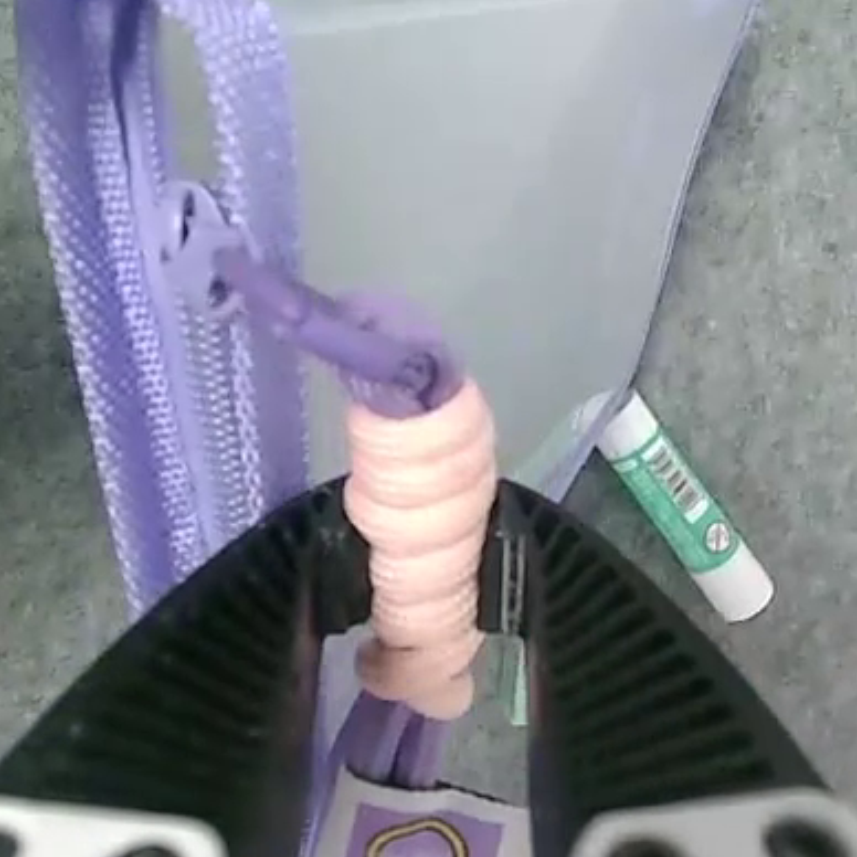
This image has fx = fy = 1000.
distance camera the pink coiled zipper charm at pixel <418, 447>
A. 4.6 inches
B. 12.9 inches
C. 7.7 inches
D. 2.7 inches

A.

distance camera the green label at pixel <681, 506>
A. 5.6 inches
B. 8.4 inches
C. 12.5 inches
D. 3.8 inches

C.

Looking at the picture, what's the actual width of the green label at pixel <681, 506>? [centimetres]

1.9 centimetres

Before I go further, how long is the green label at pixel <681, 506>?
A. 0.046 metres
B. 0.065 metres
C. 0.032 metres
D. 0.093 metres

A.

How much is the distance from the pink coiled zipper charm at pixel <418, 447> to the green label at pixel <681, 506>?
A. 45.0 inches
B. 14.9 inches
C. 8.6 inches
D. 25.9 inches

C.

